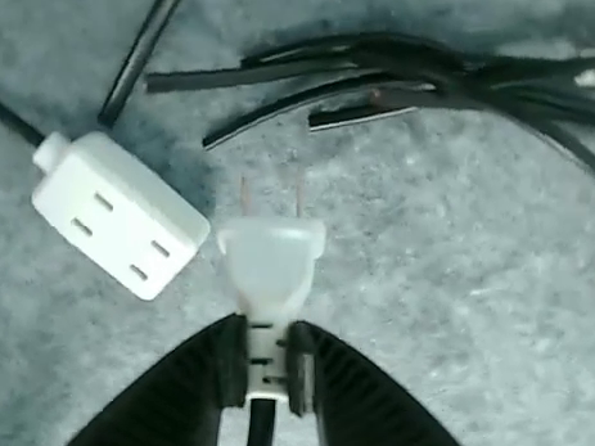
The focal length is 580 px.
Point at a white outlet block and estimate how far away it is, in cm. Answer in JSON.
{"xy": [117, 226], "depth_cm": 17.9}
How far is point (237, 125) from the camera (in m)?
0.182
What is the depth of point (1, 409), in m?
0.230
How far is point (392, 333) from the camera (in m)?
0.216
